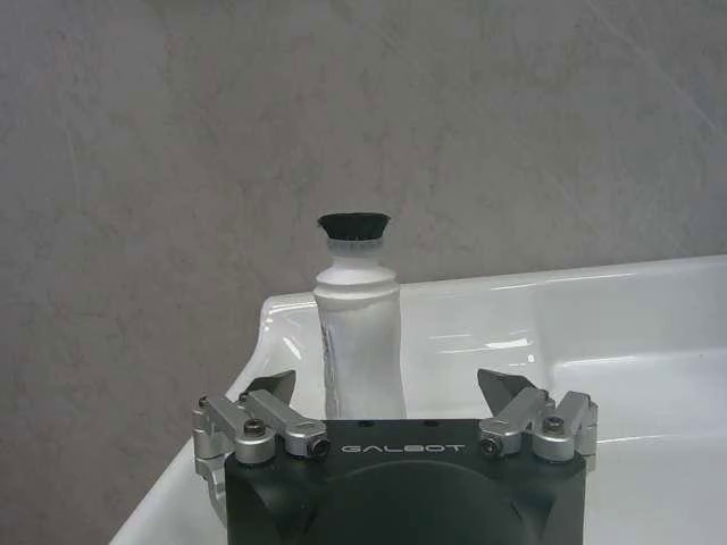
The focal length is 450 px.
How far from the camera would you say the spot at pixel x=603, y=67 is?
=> 312 millimetres.
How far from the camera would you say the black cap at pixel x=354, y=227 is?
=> 186 millimetres.
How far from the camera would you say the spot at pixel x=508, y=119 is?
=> 325 millimetres.
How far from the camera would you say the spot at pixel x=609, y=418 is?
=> 277 millimetres.
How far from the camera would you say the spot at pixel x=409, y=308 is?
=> 342 millimetres.
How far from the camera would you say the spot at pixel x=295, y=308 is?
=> 350 millimetres.
